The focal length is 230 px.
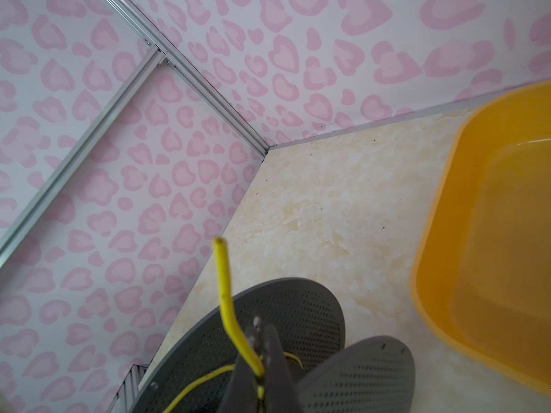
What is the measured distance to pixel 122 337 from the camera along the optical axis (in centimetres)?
60.7

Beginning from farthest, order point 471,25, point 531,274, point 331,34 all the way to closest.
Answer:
point 331,34, point 471,25, point 531,274

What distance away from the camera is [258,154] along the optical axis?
813 mm

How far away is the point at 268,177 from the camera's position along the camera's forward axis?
25.69 inches

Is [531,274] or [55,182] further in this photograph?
[55,182]

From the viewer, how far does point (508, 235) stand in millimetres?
243

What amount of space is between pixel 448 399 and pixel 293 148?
0.54m

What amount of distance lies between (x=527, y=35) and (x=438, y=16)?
0.10m

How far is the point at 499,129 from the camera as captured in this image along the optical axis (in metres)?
0.27

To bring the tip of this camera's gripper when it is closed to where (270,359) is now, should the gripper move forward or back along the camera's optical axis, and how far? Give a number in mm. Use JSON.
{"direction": "back", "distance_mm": 20}

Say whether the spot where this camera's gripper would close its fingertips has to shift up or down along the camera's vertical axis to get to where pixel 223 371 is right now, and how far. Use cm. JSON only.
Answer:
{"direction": "down", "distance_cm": 4.8}

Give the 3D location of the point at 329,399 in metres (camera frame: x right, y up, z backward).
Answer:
(0.025, -0.084, -0.110)

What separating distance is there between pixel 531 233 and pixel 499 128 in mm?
107

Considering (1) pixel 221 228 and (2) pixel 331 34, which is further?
(1) pixel 221 228

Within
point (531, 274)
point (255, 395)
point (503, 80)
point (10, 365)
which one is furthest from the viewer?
point (10, 365)

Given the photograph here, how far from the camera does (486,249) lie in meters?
0.25

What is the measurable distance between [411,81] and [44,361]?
37.58 inches

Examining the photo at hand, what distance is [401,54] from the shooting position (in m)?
0.37

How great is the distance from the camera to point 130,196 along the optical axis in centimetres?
59.6

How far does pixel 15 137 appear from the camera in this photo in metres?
0.46

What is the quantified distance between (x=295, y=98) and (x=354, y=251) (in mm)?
370

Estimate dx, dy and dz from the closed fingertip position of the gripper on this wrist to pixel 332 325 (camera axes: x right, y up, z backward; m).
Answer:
(0.058, -0.047, -0.114)

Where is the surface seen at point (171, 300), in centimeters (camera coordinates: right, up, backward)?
(-31.8, -26.8, -67.8)

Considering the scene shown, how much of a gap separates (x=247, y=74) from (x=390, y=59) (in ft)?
1.04

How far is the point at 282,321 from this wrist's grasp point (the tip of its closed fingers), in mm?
80

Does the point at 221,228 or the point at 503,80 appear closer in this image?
the point at 503,80

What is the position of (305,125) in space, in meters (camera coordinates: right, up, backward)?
(0.075, 0.199, -0.615)
